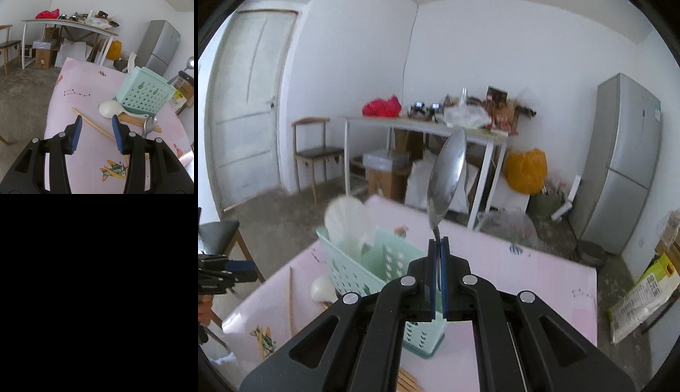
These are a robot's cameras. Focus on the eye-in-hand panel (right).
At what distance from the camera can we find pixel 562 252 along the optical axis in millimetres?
1161

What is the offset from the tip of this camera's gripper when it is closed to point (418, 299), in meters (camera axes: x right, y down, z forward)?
(-0.008, 0.004, -0.062)

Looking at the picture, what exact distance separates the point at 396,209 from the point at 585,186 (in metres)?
1.828

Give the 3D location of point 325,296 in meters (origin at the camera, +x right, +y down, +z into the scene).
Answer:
(-0.177, 0.154, 0.227)

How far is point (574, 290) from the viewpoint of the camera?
0.299 m

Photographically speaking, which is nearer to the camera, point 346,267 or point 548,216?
point 346,267

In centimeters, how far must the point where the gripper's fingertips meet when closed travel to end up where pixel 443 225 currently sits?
36.5

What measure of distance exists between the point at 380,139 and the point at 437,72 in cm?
114.9

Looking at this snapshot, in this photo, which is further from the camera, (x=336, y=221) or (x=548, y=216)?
(x=548, y=216)

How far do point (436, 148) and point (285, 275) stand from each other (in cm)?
192.3

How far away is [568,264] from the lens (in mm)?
380

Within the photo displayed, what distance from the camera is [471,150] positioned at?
5.975 feet

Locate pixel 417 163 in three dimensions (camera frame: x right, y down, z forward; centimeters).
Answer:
(-13.5, -27.3, 136.8)

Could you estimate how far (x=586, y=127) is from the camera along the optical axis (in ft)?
4.528

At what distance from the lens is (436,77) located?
1987 millimetres

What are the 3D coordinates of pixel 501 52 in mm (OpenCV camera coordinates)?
(751, -1702, 1521)

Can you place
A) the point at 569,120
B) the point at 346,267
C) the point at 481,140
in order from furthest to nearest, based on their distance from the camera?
the point at 569,120 → the point at 481,140 → the point at 346,267

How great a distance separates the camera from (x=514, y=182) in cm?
150.2

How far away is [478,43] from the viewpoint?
159.8cm

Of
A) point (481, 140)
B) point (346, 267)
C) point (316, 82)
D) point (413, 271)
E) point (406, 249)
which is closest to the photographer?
point (413, 271)

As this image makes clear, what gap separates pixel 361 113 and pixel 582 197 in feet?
8.427

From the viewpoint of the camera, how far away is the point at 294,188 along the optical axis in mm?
1419

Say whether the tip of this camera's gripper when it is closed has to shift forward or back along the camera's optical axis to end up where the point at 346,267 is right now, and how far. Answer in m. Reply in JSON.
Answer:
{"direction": "forward", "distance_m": 0.044}

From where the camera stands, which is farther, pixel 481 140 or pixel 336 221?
pixel 481 140

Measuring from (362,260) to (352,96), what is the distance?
6.820 feet

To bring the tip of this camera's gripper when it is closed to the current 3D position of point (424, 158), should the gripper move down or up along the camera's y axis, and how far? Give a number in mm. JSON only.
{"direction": "up", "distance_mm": 383}

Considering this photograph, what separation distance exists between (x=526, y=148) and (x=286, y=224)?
2320mm
